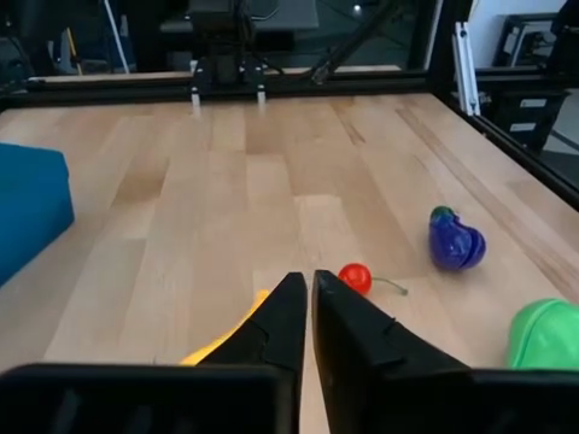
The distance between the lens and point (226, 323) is two hundred seventy-five millimetres.
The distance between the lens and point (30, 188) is three hundred five millimetres.
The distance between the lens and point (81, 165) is four hundred sixty-two millimetres.
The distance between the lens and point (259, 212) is three hundred eighty-eight millimetres.
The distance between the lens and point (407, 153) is five hundred one millimetres.
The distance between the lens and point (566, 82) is seven hundred nine millimetres.
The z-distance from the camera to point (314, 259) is three hundred thirty-three millimetres.
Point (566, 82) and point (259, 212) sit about six hundred fifty-five millimetres from each other.
